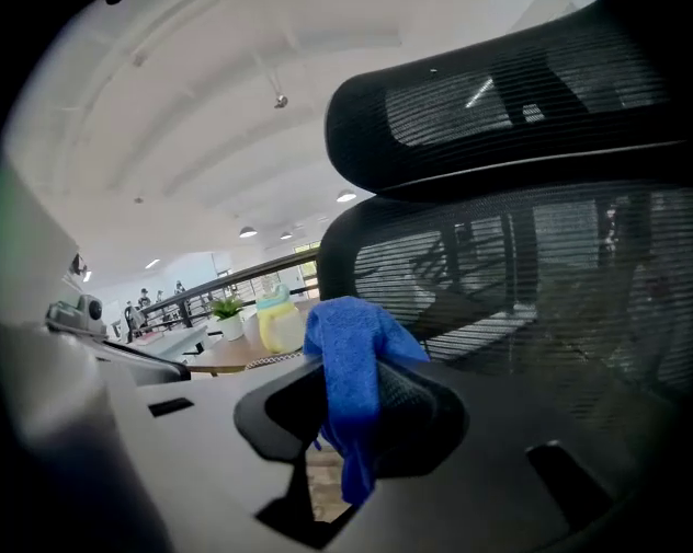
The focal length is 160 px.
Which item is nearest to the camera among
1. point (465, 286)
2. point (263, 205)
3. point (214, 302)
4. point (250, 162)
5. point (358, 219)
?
point (465, 286)

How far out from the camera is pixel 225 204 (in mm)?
4151

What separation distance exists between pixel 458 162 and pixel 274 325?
447mm

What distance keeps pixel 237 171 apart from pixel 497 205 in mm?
4793

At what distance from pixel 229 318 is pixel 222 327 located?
2.32 inches

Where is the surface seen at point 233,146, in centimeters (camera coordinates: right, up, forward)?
(-229.4, 258.9, 241.4)

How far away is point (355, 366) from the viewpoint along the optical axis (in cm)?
7.8

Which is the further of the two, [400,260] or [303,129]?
[303,129]

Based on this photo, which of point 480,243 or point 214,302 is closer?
point 480,243

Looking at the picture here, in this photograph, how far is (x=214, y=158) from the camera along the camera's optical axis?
247.0cm

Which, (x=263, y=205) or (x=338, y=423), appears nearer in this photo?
(x=338, y=423)

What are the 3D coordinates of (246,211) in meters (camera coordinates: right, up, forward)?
(-3.391, 2.160, 4.895)

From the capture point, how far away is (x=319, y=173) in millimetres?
4285

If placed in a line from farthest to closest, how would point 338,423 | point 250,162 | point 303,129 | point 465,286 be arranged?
point 250,162 > point 303,129 > point 465,286 > point 338,423

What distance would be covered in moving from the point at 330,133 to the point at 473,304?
170mm

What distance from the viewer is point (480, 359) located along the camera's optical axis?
0.098 meters

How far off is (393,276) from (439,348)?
0.073m

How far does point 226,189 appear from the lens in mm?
3601

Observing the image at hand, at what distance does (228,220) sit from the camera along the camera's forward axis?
4837mm

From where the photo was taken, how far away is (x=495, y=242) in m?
0.085

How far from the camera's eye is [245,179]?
11.548ft

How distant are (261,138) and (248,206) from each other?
8.630ft

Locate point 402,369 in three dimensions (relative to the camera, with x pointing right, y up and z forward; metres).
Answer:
(0.028, -0.047, 0.074)
